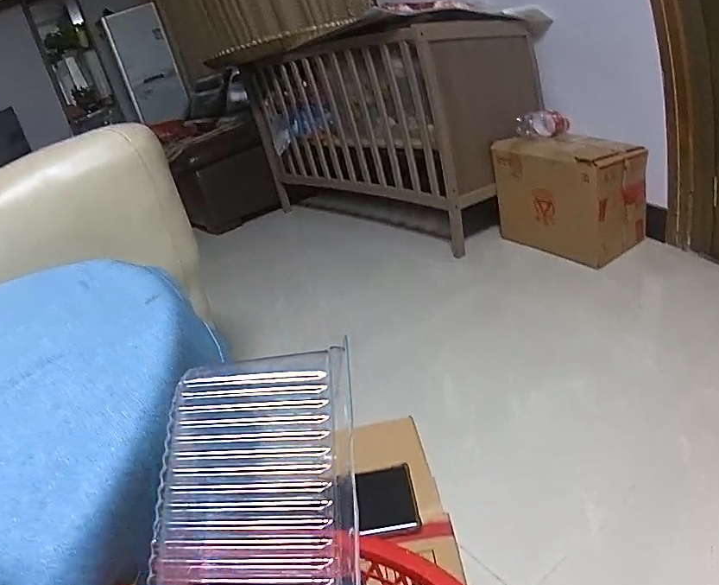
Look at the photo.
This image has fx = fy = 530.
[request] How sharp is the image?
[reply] Slightly soft and grainy
[request] What's the z-distance of the phone at (387, 499) from the camera (centimeters)? Roughly is fine. Answer in JSON.
[reply] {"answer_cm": 43}
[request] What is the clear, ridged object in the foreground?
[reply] It is a clear plastic container.
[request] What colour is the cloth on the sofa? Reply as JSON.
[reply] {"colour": "light blue"}
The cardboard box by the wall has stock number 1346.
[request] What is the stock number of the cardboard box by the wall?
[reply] The stock number of the cardboard box by the wall is 1346.
